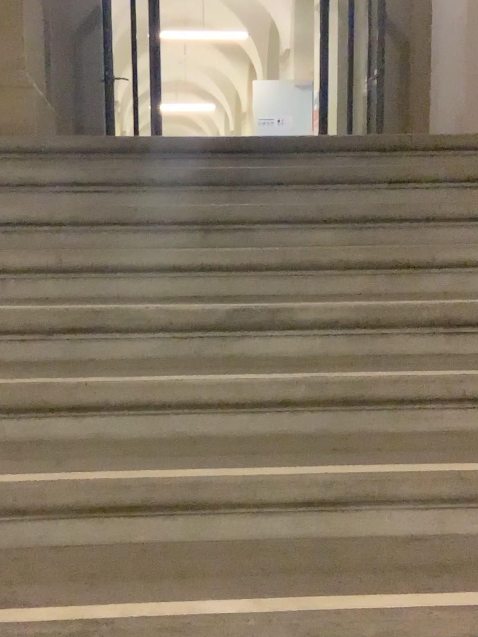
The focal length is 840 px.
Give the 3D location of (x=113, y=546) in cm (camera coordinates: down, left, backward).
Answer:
(48, 26, -175)

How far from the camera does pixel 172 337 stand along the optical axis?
2.36 metres

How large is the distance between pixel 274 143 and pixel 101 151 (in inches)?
28.0

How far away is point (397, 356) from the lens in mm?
2324

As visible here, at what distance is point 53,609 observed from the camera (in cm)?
149

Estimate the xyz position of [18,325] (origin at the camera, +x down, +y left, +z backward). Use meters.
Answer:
(0.02, 0.62, -2.36)

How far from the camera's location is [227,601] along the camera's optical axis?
1521 mm

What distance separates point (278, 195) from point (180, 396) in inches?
48.9

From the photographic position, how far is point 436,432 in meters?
2.04

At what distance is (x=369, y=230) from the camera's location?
294cm

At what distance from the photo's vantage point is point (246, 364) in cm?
227

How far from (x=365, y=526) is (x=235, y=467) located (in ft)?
1.04

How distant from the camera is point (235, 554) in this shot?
5.73ft

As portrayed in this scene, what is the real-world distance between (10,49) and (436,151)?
1.93m

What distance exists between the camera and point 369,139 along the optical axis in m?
3.55

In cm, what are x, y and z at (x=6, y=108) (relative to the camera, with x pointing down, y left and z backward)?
(-93, 103, -370)

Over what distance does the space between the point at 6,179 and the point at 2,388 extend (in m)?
1.25

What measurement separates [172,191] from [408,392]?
4.44 ft
